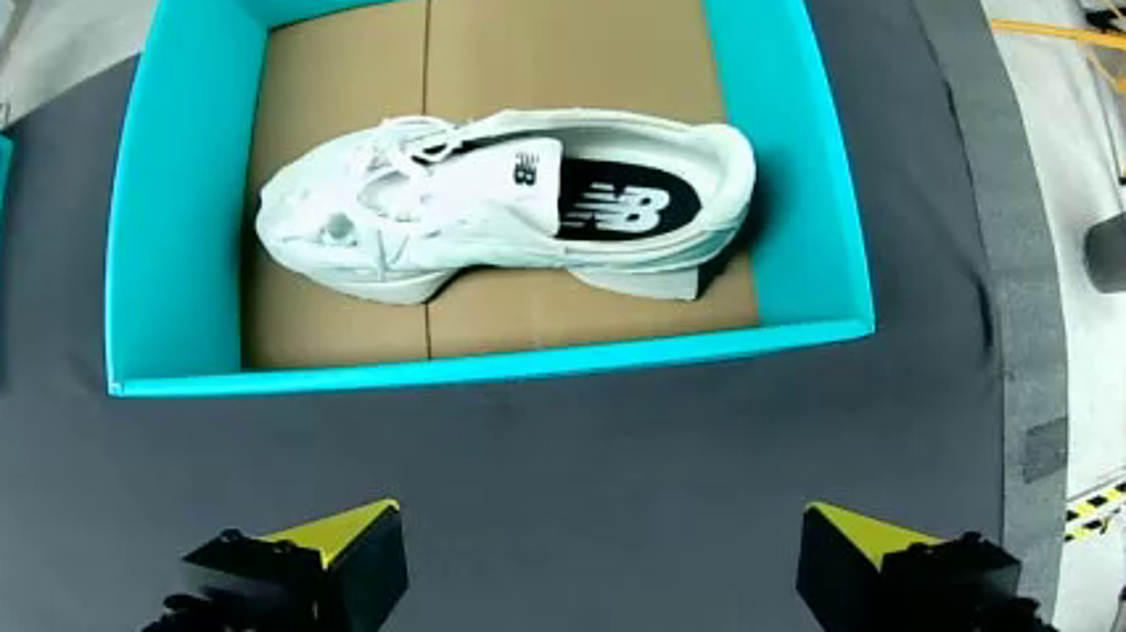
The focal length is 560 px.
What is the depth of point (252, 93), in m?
0.344
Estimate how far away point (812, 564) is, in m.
0.100
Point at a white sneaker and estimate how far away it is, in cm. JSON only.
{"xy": [625, 199], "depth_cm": 30.4}
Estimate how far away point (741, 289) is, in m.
0.352
